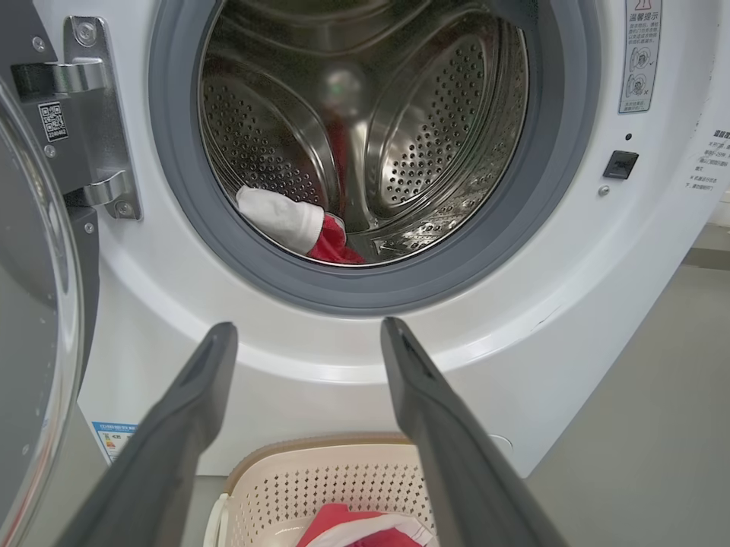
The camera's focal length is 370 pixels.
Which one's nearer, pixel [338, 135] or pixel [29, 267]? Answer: Pixel [29, 267], I think.
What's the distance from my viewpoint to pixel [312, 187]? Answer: It's roughly 61.9 cm from the lens.
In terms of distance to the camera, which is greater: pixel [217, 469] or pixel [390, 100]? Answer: The farther one is pixel [390, 100].
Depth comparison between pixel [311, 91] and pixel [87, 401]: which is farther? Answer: Pixel [311, 91] sits farther back.
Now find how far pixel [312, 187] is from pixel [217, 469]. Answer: Somewhere around 43.8 cm.
